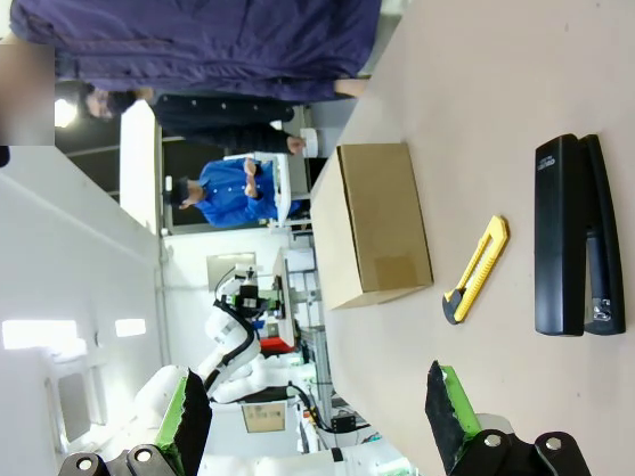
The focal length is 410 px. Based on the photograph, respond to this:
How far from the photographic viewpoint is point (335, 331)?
1.061 meters

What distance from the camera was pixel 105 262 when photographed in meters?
3.851

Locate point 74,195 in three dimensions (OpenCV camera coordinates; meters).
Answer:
(-2.138, -0.397, 3.214)

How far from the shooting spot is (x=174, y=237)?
6230mm

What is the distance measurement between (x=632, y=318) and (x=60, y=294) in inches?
133.99

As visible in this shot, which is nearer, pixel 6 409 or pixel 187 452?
pixel 187 452

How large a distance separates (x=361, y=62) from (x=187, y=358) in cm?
597.3

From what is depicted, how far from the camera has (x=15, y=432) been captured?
179.9 cm

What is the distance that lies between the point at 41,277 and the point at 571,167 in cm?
315.5

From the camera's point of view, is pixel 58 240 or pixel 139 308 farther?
pixel 139 308

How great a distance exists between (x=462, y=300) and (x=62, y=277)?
329.1cm

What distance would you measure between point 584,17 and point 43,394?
10.180 feet

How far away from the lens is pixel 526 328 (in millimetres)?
297

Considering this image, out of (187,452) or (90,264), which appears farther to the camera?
(90,264)

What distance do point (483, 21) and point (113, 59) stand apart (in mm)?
559

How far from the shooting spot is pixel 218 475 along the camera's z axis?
88.7cm

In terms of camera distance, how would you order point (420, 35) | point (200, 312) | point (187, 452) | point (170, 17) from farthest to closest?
point (200, 312)
point (170, 17)
point (420, 35)
point (187, 452)

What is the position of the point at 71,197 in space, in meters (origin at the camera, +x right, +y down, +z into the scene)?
(-2.119, -0.368, 3.129)

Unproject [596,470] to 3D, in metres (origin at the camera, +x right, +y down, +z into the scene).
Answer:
(0.192, 0.156, 0.202)

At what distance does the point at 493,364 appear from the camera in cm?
34.6

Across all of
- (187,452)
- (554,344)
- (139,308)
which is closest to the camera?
(187,452)

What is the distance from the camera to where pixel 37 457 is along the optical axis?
1930mm

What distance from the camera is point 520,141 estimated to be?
0.287 m
